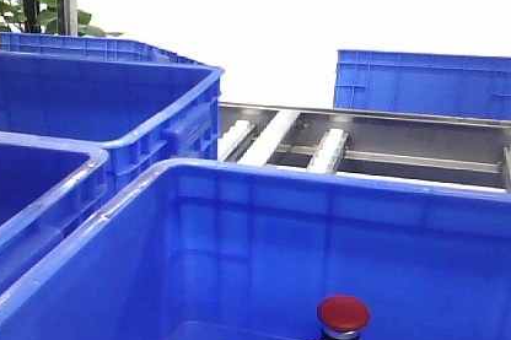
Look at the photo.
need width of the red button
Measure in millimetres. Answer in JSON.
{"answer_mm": 37}

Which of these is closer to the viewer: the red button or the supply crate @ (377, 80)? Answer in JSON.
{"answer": "red button"}

